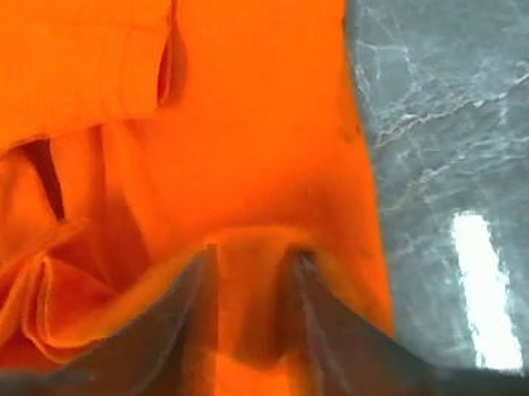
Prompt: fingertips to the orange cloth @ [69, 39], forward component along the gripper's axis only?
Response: About 3.1 inches

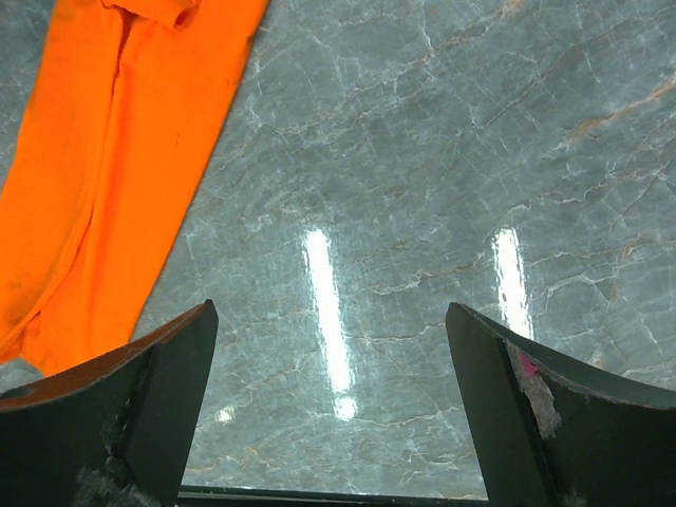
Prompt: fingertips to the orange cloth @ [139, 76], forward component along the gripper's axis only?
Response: About 10.6 inches

